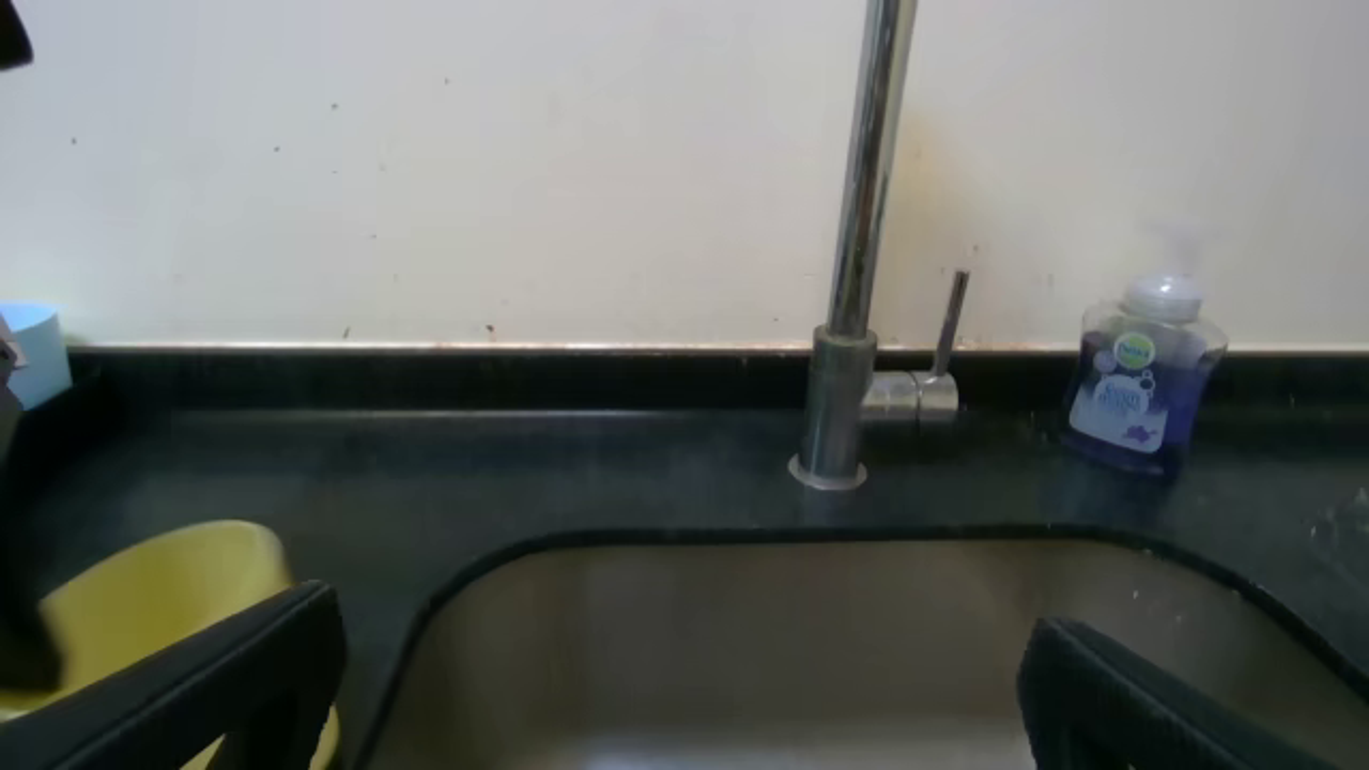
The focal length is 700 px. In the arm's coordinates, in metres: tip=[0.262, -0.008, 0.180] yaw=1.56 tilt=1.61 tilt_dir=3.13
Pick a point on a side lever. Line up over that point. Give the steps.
Side lever: pixel (952, 321)
Spot straight below the gripper: below the image
Offset right in the image ≈ 0.156 m
Offset up in the image ≈ 0.329 m
Image right, in the arm's axes = (cos(yaw), sin(yaw)) = (cos(1.56), sin(1.56)) = (0.011, 1.000)
Image up, in the arm's axes = (-sin(yaw), cos(yaw)) = (-1.000, 0.011)
Move = offset right × image right + offset up × image up = 0.156 × (0.011, 1.000) + 0.329 × (-1.000, 0.011) = (-0.327, 0.160) m
New position = tip + move = (0.262, -0.008) + (-0.327, 0.160) = (-0.065, 0.152) m
Length of the move = √((-0.327)² + 0.160²) = 0.364 m
Lined up before moving (within 0.02 m)? 0.364 ≥ 0.02, so no
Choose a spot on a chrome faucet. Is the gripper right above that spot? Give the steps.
Chrome faucet: pixel (860, 257)
Spot straight below the gripper: below the image
Offset right in the image ≈ 0.090 m
Offset up in the image ≈ 0.297 m
Image right, in the arm's axes = (cos(yaw), sin(yaw)) = (cos(1.56), sin(1.56)) = (0.011, 1.000)
Image up, in the arm's axes = (-sin(yaw), cos(yaw)) = (-1.000, 0.011)
Move = offset right × image right + offset up × image up = 0.090 × (0.011, 1.000) + 0.297 × (-1.000, 0.011) = (-0.296, 0.093) m
New position = tip + move = (0.262, -0.008) + (-0.296, 0.093) = (-0.034, 0.085) m
Length of the move = √((-0.296)² + 0.093²) = 0.310 m
Lined up (within 0.02 m)? 0.310 ≥ 0.02, so no
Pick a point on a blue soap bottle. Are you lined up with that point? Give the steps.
Blue soap bottle: pixel (1151, 386)
Spot straight below the gripper: below the image
Offset right in the image ≈ 0.284 m
Offset up in the image ≈ 0.321 m
Image right, in the arm's axes = (cos(yaw), sin(yaw)) = (cos(1.56), sin(1.56)) = (0.011, 1.000)
Image up, in the arm's axes = (-sin(yaw), cos(yaw)) = (-1.000, 0.011)
Move = offset right × image right + offset up × image up = 0.284 × (0.011, 1.000) + 0.321 × (-1.000, 0.011) = (-0.318, 0.288) m
New position = tip + move = (0.262, -0.008) + (-0.318, 0.288) = (-0.056, 0.280) m
Length of the move = √((-0.318)² + 0.288²) = 0.429 m
Lined up (within 0.02 m)? 0.429 ≥ 0.02, so no
